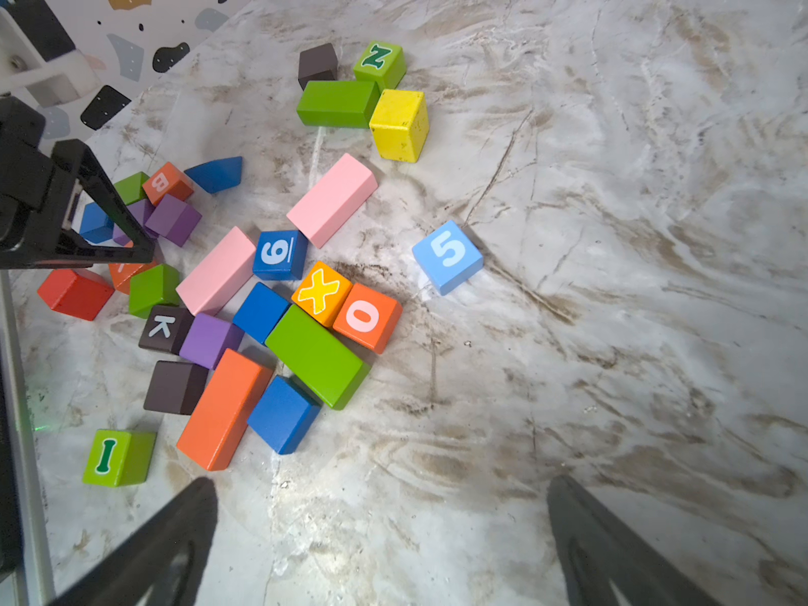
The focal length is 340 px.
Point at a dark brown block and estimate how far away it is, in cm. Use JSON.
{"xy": [176, 388], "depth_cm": 21.1}
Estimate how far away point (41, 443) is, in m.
0.24
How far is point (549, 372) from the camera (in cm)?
17.4
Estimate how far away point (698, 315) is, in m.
0.17
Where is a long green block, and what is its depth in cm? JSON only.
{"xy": [317, 358], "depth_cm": 19.3}
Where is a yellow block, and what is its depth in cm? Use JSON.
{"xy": [398, 120], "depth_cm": 21.5}
